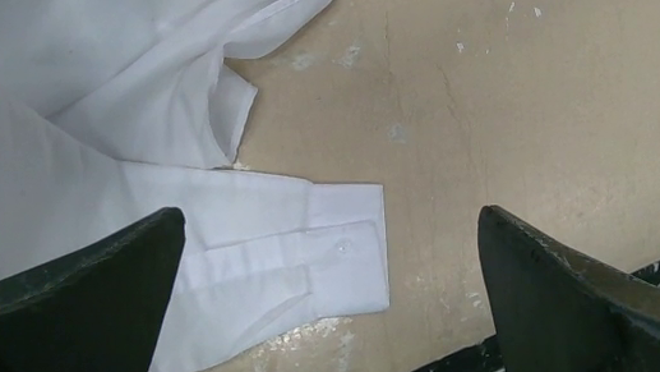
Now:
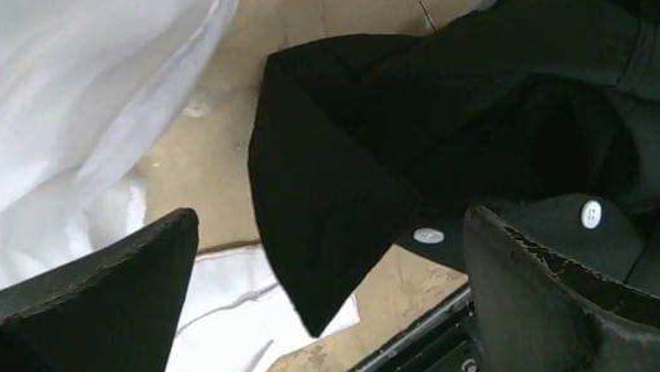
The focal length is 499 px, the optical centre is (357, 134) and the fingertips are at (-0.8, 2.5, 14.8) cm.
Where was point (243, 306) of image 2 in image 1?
[294, 235]
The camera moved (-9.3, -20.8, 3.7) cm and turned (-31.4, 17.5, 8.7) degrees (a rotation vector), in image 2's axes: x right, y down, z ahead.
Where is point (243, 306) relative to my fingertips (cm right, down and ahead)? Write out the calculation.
Same point in image 1: (294, 235)
Lens distortion: small
Corrected for the turn = (294, 235) rotated by (31.4, -17.5, -8.7) degrees = (114, -29)
Shift in y = -29 - 306 = -335 px
Pixels from centre = -29 - 134 = -163 px
Depth = (focal length × move down - pixels from centre × move ahead) / shift = (499 × (-20.8) - (-163) × 3.7) / (-335) = (-10379.2 - (-603.1)) / (-335) = -9776.1 / (-335) = 29.2 cm
Right of the camera = (x - centre x) × depth / focal length = (243 - 357) × 29.2 / 499 = -6.7 cm
Down from the camera = (y - centre y) × depth / focal length = (306 - 134) × 29.2 / 499 = 10.1 cm
From the fingertips = (right, down, depth) - fingertips = (-6.7, 10.1, 29.2) - (-0.8, 2.5, 14.8) = (-5.9, 7.6, 14.4) cm
Between the fingers? no
